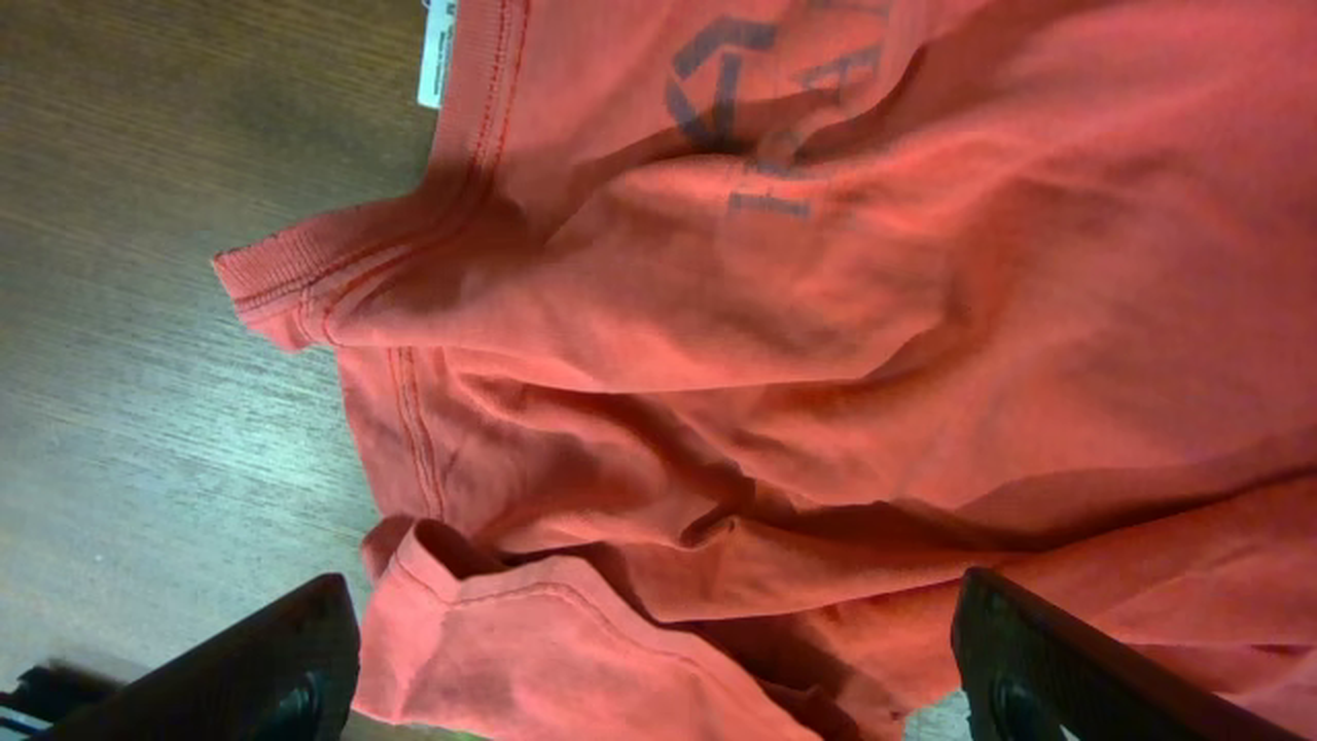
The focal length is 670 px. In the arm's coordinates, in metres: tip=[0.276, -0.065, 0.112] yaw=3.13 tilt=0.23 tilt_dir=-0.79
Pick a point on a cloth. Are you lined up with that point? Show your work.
Cloth: at (820, 311)
Where the gripper would land: (717, 382)
Error right in the image ≈ 0.028 m
Error up in the image ≈ 0.020 m
Image right, in the arm's axes = (cos(yaw), sin(yaw)) = (cos(3.13), sin(3.13)) = (-1.000, 0.012)
Image up, in the arm's axes = (-sin(yaw), cos(yaw)) = (-0.012, -1.000)
Move = error right · image right + error up · image up = 0.028 · (-1.000, 0.012) + 0.020 · (-0.012, -1.000) = (-0.028, -0.020) m
Goal = tip + move = (0.276, -0.065) + (-0.028, -0.020) = (0.248, -0.085) m
Length of the move = √((-0.028)² + (-0.020)²) = 0.034 m
Lined up (within 0.02 m)? 0.034 ≥ 0.02, so no
